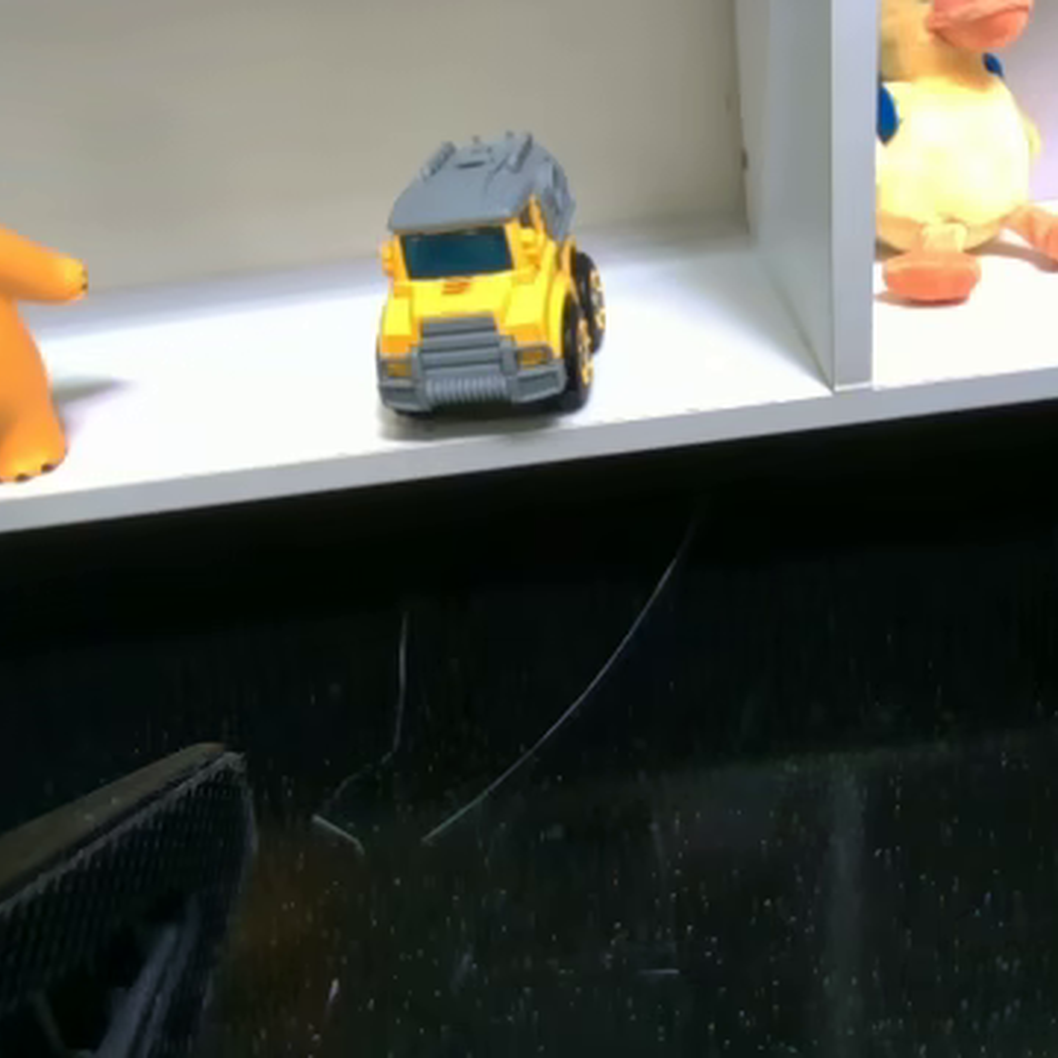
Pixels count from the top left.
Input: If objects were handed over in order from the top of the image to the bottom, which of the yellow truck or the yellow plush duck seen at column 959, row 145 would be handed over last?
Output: the yellow truck
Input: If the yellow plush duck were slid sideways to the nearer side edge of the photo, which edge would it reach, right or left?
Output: right
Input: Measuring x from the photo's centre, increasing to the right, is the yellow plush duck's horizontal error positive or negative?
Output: positive
